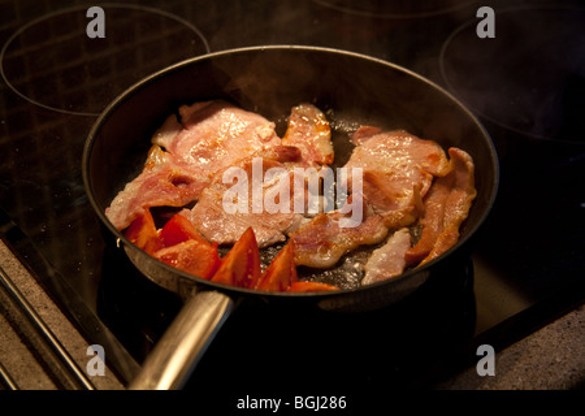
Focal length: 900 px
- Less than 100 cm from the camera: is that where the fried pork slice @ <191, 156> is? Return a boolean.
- True
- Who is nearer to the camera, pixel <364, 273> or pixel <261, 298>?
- Pixel <261, 298>.
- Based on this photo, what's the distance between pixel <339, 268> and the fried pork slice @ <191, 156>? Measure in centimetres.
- Approximately 15.6 cm.
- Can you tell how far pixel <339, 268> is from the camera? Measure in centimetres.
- Approximately 61.0 cm.
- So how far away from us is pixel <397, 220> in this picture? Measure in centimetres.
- Approximately 63.7 cm.
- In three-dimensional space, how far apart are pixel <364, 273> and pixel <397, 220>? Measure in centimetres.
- Approximately 5.3 cm.
